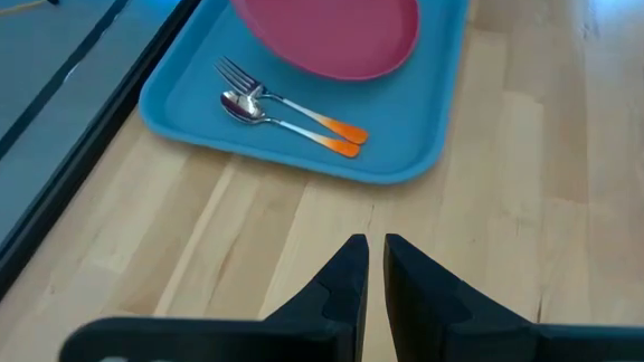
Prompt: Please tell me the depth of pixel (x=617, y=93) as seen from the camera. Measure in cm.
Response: 41.5

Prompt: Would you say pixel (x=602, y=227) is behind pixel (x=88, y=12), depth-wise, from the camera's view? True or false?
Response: False

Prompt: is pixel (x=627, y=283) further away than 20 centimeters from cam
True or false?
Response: True

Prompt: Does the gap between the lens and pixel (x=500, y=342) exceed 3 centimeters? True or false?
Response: True

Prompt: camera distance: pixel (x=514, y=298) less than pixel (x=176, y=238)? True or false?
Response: True

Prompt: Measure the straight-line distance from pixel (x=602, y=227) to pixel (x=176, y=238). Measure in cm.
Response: 42.3

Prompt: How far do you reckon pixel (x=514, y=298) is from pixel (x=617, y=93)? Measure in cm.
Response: 29.6

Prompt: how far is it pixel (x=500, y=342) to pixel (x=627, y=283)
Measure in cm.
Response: 38.4

